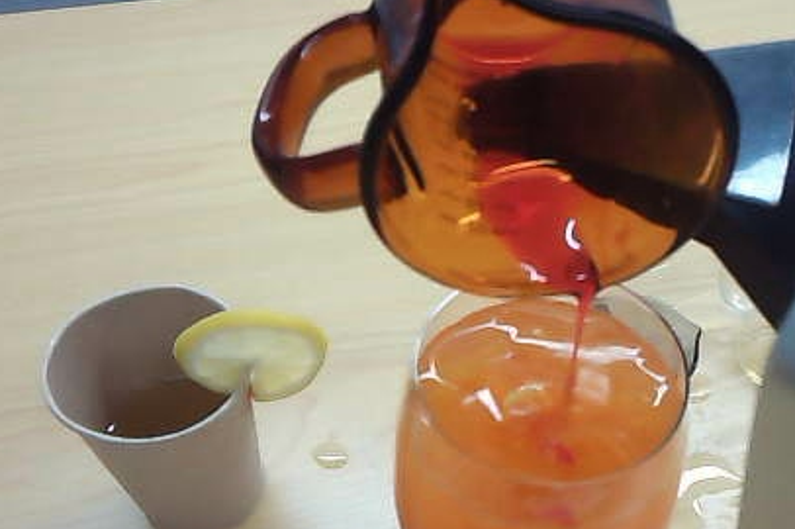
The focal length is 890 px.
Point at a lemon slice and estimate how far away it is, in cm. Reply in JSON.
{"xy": [251, 353], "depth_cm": 32.6}
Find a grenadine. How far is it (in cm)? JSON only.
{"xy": [586, 277], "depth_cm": 16.4}
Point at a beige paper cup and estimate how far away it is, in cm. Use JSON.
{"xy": [159, 400], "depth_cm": 38.6}
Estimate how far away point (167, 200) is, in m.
0.52
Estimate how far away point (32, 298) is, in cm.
47.1
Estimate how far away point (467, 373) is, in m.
0.21
